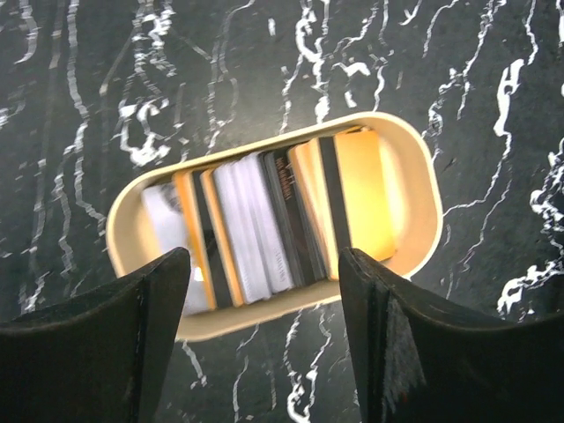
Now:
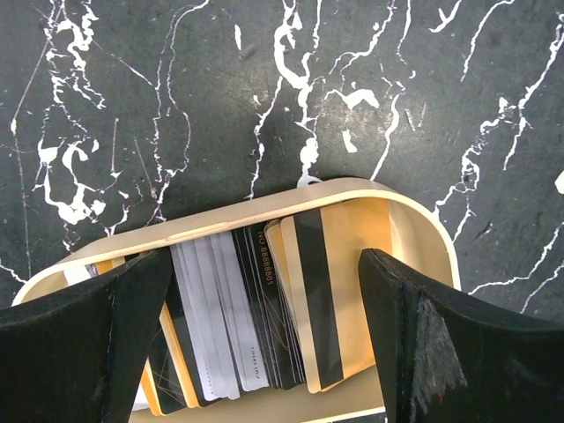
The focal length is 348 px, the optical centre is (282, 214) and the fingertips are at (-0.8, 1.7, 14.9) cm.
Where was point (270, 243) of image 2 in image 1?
[290, 162]
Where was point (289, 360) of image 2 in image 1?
[309, 260]
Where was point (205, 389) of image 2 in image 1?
[247, 292]
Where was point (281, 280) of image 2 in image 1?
[299, 191]
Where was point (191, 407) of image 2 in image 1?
[238, 305]
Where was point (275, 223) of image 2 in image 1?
[294, 147]
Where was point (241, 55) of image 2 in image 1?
[274, 39]
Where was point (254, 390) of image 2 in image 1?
[282, 291]
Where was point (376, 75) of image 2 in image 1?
[366, 53]
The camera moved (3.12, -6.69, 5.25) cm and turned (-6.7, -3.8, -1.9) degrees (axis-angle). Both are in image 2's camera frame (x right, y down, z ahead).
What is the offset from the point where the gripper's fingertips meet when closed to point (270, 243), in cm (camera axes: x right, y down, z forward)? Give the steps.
Match in image 1: (290, 162)
Lens distortion: small
Without the rotation = (290, 162) rotated by (6.7, 3.8, 1.9) degrees = (316, 120)
Disparity in y = 120 − 243 = -123 px
Pixels from centre = 120 − 214 = -94 px
Depth = (focal length × move down − pixels from centre × move ahead) / disparity = (348 × (-6.69) − (-94) × 5.25) / (-123) = (-2328.12 − (-493.5)) / (-123) = -1834.62 / (-123) = 14.9 cm
Right of the camera = (x − centre x) × depth / focal length = (270 − 282) × 14.9 / 348 = -0.5 cm
Down from the camera = (y − centre y) × depth / focal length = (243 − 214) × 14.9 / 348 = 1.2 cm
From the fingertips = (right, down, depth) − fingertips = (-0.5, 1.2, 14.9) − (-0.8, 1.7, 14.9) = (0.3, -0.5, 0.0) cm
Between the fingers? yes
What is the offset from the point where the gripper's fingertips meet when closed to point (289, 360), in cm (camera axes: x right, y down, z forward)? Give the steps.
Match in image 1: (309, 260)
Lens distortion: small
Without the rotation = (309, 260) rotated by (6.7, 3.8, 1.9) degrees = (331, 220)
Disparity in y = 220 − 360 = -140 px
Pixels from centre = 220 − 214 = 6 px
Depth = (focal length × move down − pixels from centre × move ahead) / disparity = (348 × (-6.69) − 6 × 5.25) / (-140) = (-2328.12 − 31.5) / (-140) = -2359.62 / (-140) = 16.9 cm
Right of the camera = (x − centre x) × depth / focal length = (289 − 282) × 16.9 / 348 = 0.3 cm
Down from the camera = (y − centre y) × depth / focal length = (360 − 214) × 16.9 / 348 = 7.1 cm
From the fingertips = (right, down, depth) − fingertips = (0.3, 7.1, 16.9) − (-0.8, 1.7, 14.9) = (1.1, 5.4, 2.0) cm
Between the fingers? no
